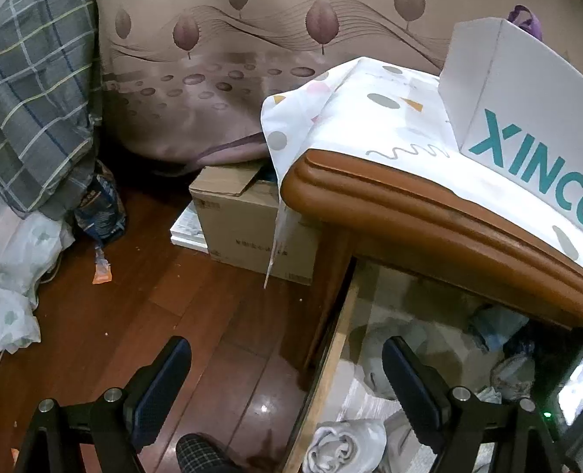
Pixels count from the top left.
- I need the actual distance from the spot at pixel (507,257) to the spot at pixel (207,67), not the on-screen one. Report lengths in meters.
- 0.588 m
- Q: distance between the spot at pixel (334,164) and the spot at pixel (412,398), in meters?
- 0.115 m
- Check which of the spot at pixel (252,255) and the spot at pixel (216,201) is farther from the camera.
- The spot at pixel (252,255)
- Could you work out the distance between the spot at pixel (281,122) and the spot at pixel (216,201), in meters?
- 0.200 m
